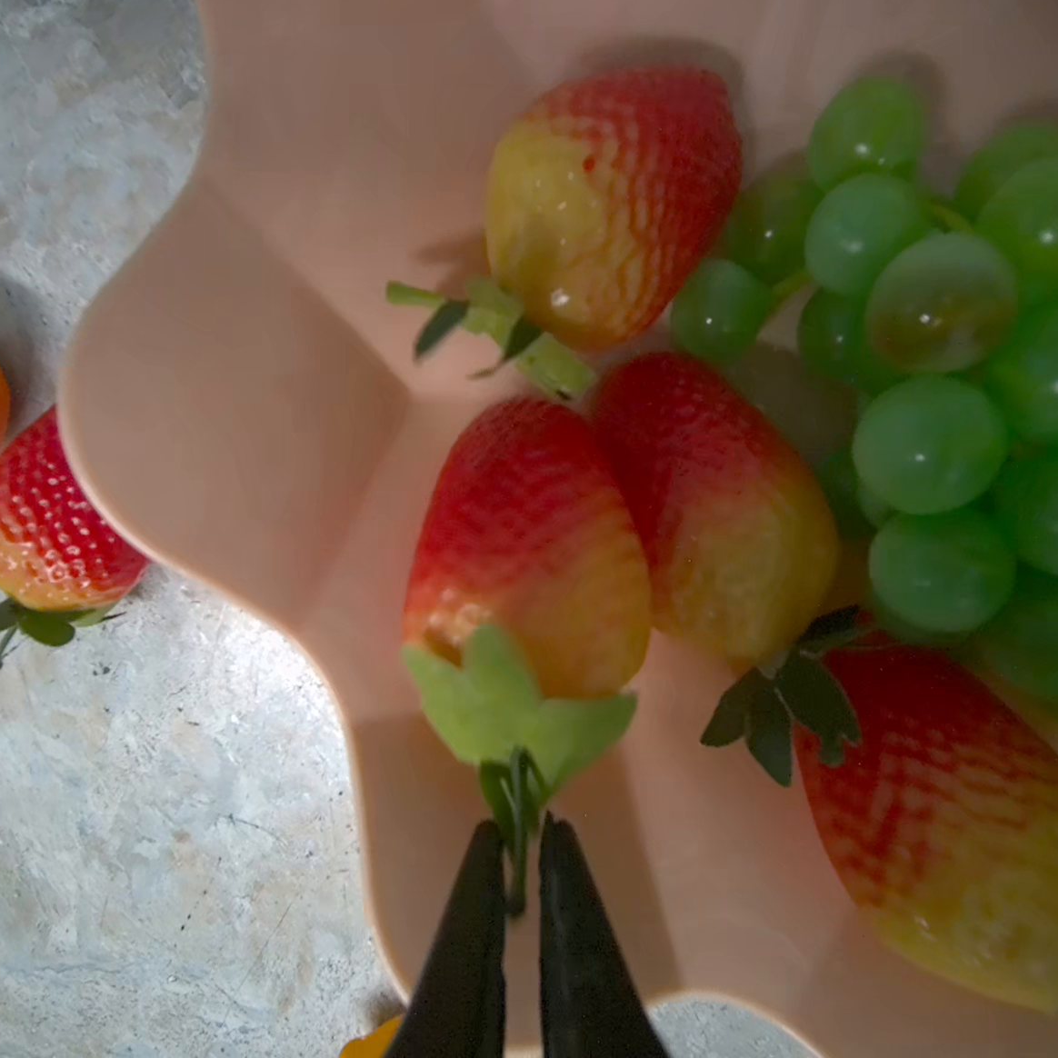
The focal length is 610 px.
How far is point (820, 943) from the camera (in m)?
0.10
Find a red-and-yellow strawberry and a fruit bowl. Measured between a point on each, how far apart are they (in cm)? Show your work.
Red-and-yellow strawberry: at (976, 863), depth ~ 8.8 cm
Fruit bowl: at (254, 419), depth ~ 10.5 cm
Gap in the image plane ~ 12.6 cm
Depth gap = 10.5 - 8.8 = 1.7 cm
Straight-line distance = sqrt(gap in the image plane**2 + depth gap**2) = sqrt(12.6**2 + 1.7**2) = 12.7 cm
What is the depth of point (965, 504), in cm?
8.9
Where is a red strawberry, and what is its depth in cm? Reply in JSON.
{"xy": [727, 503], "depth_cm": 10.8}
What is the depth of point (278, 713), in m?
0.17
